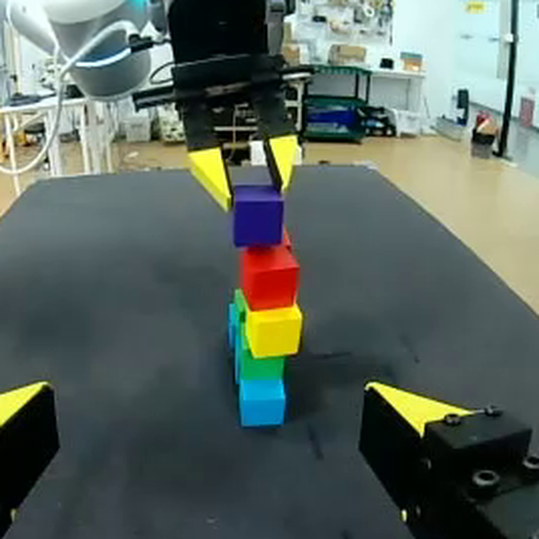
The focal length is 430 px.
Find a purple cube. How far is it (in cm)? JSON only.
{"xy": [258, 204], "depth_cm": 25.1}
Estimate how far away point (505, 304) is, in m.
0.400
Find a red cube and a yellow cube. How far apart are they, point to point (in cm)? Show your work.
Red cube: pixel (272, 270), depth ≈ 25.5 cm
Yellow cube: pixel (272, 326), depth ≈ 26.2 cm
Difference in the image plane ≈ 3.6 cm
Depth difference = 26.2 - 25.5 = 0.7 cm
Straight-line distance = sqrt(difference in the image plane^2 + depth difference^2) = sqrt(3.6^2 + 0.7^2) = 3.7 cm
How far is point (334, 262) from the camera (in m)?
0.492
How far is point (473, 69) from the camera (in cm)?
405.4
